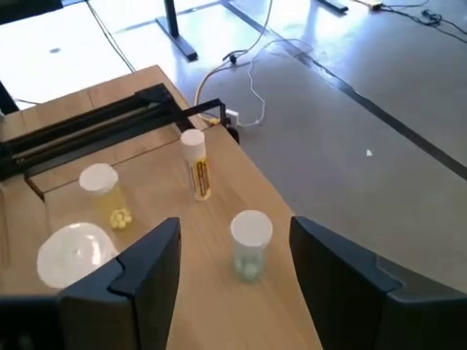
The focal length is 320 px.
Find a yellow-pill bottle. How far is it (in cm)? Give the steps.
Location: (99, 184)
Edges: (95, 205), (120, 188)
Apparent span = sqrt((120 - 95)**2 + (205 - 188)**2) = 30 px
Physical span ~ 2.3 cm
Distance from the camera = focal length * physical span / apparent span = 320 * 2.3 / 30 = 24.5 cm
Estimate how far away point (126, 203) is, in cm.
29.7
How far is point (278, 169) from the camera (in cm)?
159.3
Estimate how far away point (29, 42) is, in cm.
267.6
